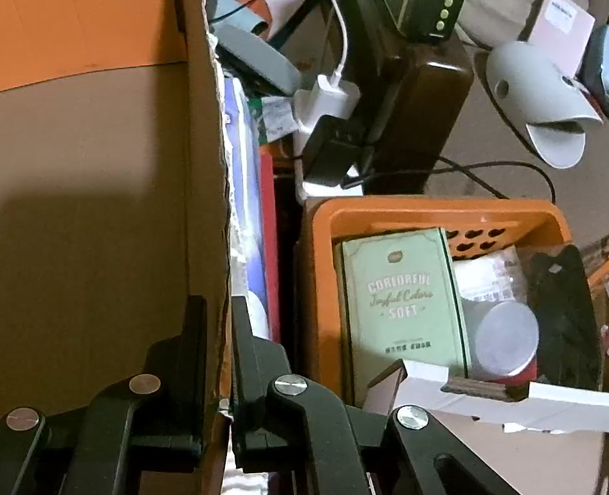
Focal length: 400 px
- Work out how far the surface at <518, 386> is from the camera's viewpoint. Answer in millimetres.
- roughly 193 millimetres
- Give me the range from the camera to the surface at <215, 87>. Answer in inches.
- roughly 4.7 inches
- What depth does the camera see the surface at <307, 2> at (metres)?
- roughly 0.571 metres
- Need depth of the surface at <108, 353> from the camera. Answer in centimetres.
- roughly 16.1 centimetres
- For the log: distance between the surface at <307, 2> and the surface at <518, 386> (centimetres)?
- roughly 62.0 centimetres
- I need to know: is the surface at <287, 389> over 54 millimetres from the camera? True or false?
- true
